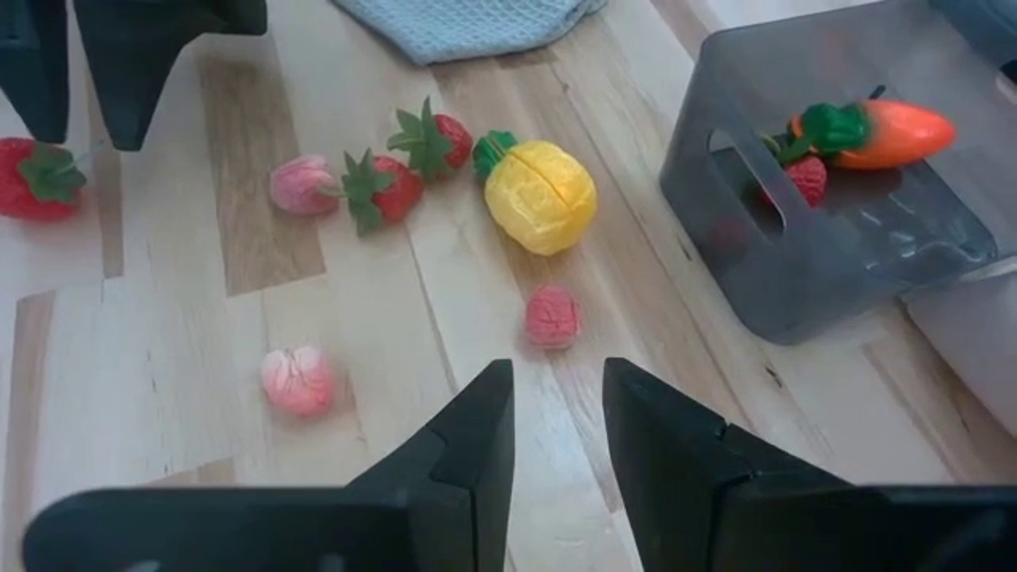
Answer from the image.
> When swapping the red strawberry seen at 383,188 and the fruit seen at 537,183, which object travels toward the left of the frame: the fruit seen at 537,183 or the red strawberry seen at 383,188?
the fruit
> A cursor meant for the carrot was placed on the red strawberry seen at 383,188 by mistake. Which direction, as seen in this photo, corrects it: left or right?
right
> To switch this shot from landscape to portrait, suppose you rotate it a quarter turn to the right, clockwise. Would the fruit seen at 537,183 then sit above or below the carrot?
above
